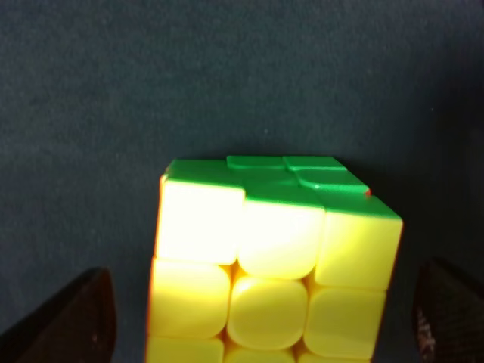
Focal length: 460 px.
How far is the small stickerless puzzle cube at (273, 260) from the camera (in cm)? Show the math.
Physical size ≈ 5.8 cm
Opposite edges: (153, 259), (393, 261)
Size in the image = √((393 - 153)² + (261 - 259)²) = 240 px
Distance = focal length · physical size / size in the image = 460 · 5.8 / 240 = 11.1 cm
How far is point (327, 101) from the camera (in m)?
0.163
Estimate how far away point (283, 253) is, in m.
0.110
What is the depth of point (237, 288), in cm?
11.2
